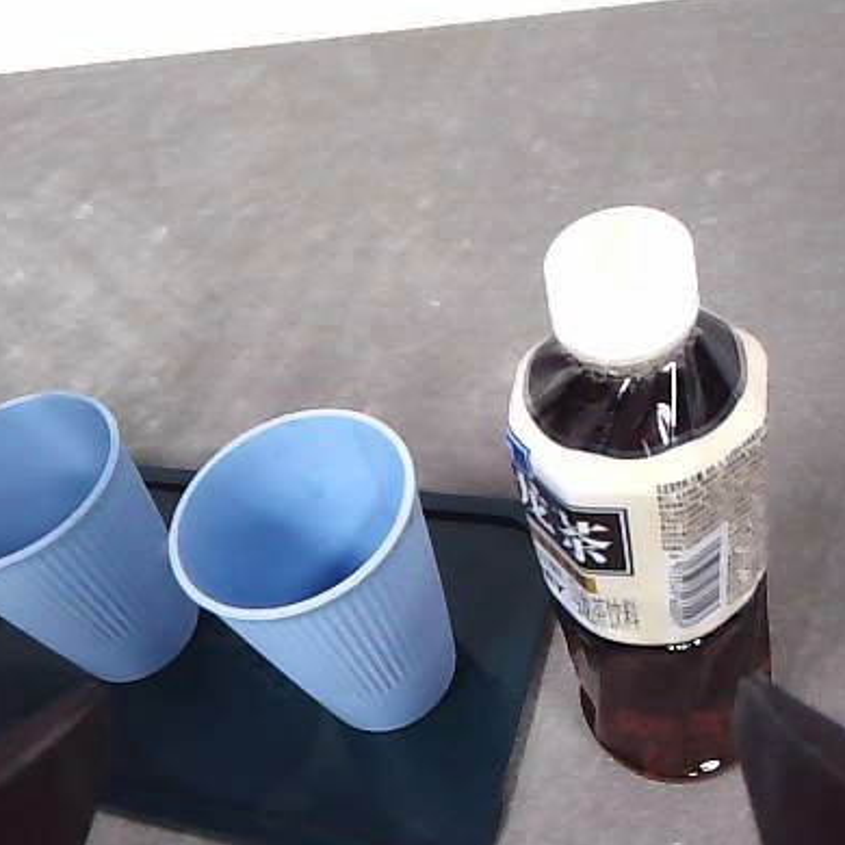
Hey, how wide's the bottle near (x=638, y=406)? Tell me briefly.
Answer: Edge to edge, the bottle near (x=638, y=406) spans 5.7 cm.
